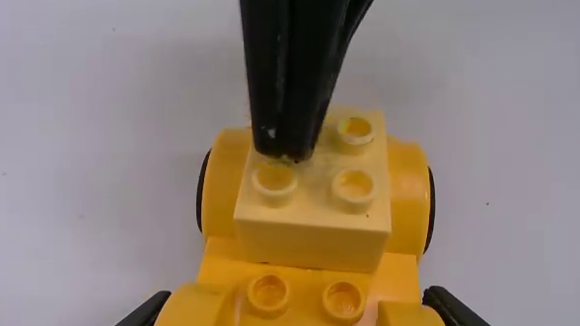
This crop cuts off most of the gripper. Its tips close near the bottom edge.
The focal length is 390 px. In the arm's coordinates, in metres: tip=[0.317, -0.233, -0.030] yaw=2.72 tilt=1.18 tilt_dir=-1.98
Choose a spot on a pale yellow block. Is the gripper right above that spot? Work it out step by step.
Pale yellow block: at (316, 219)
Going straight down, the gripper lands at: (301, 310)
Offset right in the image ~ 0.004 m
Offset up in the image ~ 0.007 m
Image right, in the arm's axes = (cos(yaw), sin(yaw)) = (cos(2.72), sin(2.72)) = (-0.912, 0.409)
Image up, in the arm's axes = (-sin(yaw), cos(yaw)) = (-0.409, -0.912)
Move = offset right * image right + offset up * image up = 0.004 * (-0.912, 0.409) + 0.007 * (-0.409, -0.912) = (-0.007, -0.005) m
Target = tip + move = (0.317, -0.233) + (-0.007, -0.005) = (0.310, -0.238) m
Distance to move = sqrt((-0.007)**2 + (-0.005)**2) = 0.009 m
Lined up (within 0.02 m)? 0.009 < 0.02, so yes
